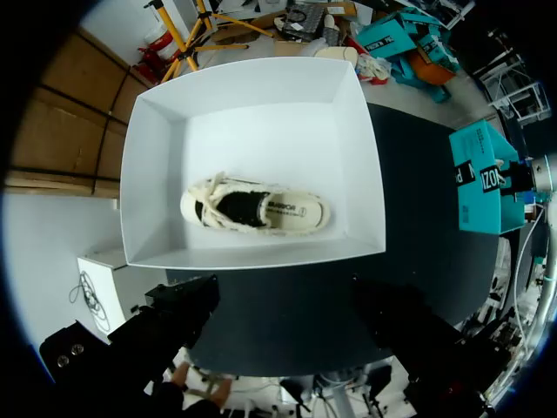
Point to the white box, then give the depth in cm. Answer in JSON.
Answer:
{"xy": [157, 174], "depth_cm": 30.0}

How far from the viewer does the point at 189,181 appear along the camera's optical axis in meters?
0.338

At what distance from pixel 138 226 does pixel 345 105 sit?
1.367 ft

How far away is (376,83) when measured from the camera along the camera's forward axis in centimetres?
108.2

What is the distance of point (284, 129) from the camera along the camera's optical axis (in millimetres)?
340

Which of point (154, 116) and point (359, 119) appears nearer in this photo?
point (359, 119)

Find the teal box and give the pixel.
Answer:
(479, 178)

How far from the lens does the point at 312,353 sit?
0.346 m

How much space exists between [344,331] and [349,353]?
0.299ft

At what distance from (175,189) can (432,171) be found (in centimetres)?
61.4

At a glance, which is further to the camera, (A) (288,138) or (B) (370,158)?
(A) (288,138)

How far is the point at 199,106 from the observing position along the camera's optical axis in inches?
12.00

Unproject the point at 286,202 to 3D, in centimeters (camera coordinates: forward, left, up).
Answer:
(31.7, -0.6, 1.9)

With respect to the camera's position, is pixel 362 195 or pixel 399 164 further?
pixel 399 164

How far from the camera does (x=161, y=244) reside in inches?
11.98

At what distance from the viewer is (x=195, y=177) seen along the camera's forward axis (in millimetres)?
338

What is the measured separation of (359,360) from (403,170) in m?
0.503

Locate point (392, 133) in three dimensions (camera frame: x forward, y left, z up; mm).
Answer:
(346, -253, 187)

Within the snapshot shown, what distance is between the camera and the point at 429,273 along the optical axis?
0.349 meters
